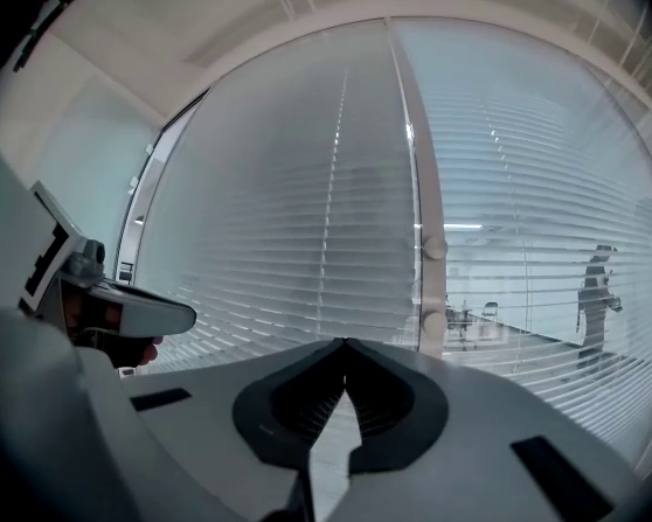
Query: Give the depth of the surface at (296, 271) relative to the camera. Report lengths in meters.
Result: ~0.300 meters
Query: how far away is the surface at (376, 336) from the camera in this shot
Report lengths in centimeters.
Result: ~23.2 centimeters
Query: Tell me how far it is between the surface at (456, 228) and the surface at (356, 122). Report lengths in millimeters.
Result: ~287 millimeters
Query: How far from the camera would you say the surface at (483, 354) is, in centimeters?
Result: ~16.7 centimeters
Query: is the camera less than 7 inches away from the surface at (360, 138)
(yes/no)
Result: No
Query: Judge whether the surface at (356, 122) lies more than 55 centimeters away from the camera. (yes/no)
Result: No
